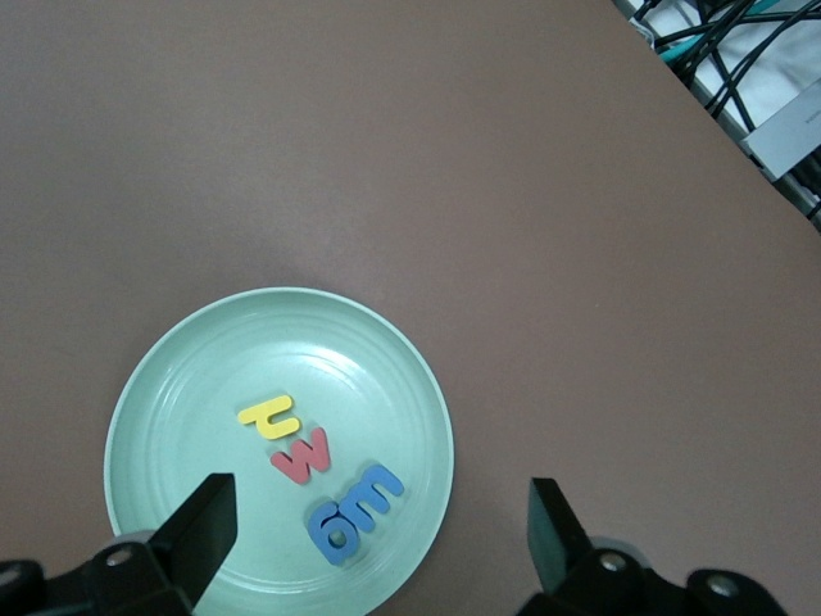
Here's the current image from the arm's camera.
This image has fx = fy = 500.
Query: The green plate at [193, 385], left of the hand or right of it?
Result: left
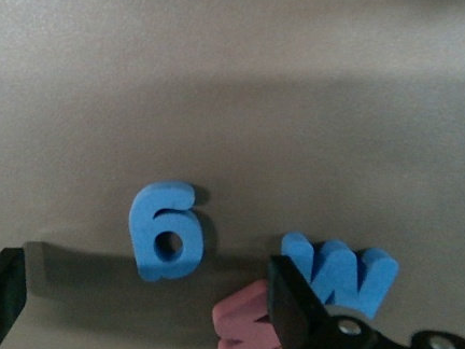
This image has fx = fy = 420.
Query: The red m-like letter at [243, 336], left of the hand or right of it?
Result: right
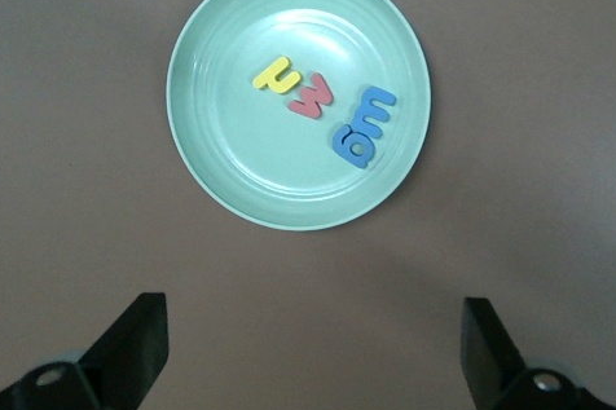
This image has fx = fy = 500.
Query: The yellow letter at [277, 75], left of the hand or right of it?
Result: left
